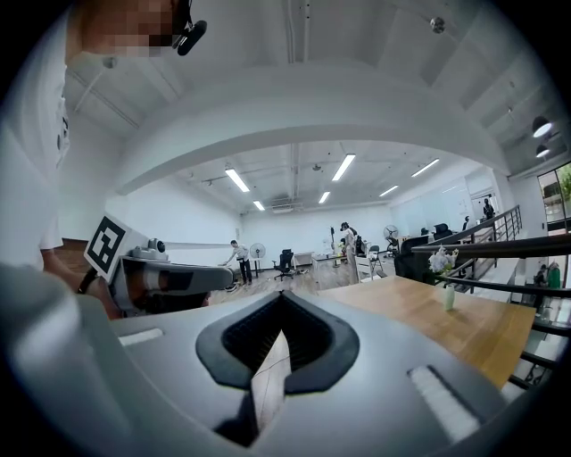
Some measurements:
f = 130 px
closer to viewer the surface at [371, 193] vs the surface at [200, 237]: The surface at [200, 237].
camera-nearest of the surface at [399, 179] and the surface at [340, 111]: The surface at [340, 111].
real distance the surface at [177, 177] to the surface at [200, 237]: 173 cm.
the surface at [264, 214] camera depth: 590 cm.
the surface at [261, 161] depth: 332 cm.
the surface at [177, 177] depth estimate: 260 cm.
